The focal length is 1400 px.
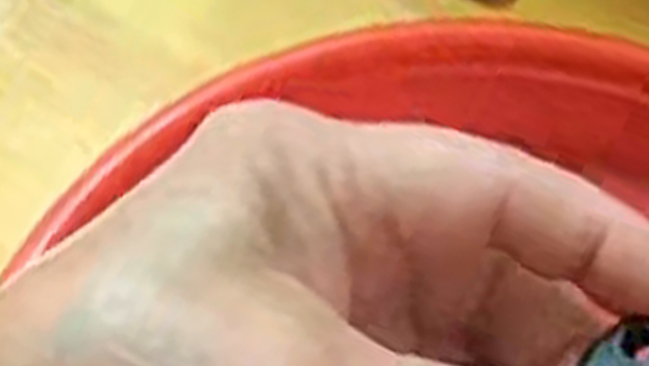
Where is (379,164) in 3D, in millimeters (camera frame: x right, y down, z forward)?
(9, -3, 228)

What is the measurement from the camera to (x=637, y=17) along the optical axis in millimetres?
393

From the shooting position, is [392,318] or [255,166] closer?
[255,166]

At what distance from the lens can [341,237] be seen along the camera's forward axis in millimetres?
227

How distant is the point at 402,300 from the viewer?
250mm

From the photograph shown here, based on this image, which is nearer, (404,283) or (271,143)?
(271,143)

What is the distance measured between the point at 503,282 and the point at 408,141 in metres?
0.035

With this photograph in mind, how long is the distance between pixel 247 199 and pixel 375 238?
23 mm

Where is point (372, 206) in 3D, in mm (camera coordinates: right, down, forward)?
(8, 4, 227)

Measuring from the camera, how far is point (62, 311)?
21.4 cm

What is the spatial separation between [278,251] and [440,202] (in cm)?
2.8

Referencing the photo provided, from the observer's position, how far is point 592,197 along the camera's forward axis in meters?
0.231

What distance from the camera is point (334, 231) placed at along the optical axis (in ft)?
0.740

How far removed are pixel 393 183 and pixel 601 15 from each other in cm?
18.3

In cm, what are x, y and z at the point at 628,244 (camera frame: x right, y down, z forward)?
(4.8, 1.0, 23.2)

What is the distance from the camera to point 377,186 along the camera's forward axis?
22.8cm

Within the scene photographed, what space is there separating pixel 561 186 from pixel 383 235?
29 mm

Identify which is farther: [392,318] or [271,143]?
[392,318]

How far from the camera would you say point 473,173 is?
22.9cm

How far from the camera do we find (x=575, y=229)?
23.2 cm
